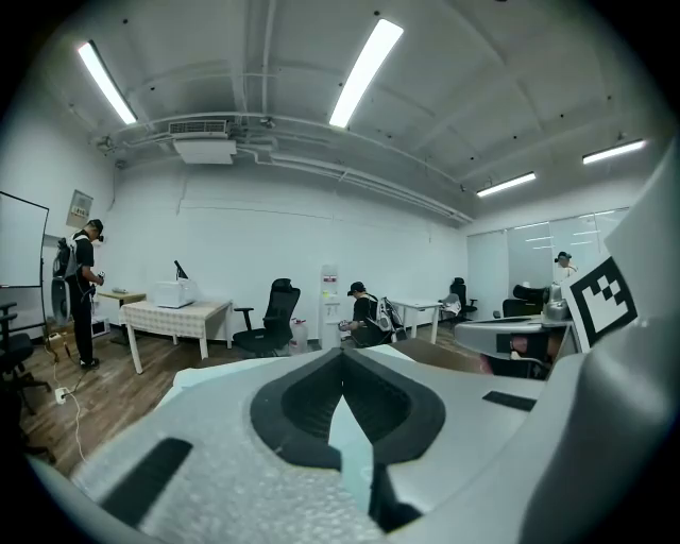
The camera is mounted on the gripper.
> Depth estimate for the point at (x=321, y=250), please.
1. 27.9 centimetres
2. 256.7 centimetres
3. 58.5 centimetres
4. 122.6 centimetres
2
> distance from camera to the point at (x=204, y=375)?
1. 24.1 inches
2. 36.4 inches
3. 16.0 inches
3
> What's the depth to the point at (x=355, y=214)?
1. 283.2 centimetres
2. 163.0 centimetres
1
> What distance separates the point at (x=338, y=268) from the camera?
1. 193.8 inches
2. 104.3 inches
2
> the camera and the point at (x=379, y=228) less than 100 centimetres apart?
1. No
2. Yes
1
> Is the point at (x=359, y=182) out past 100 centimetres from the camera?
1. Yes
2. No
1
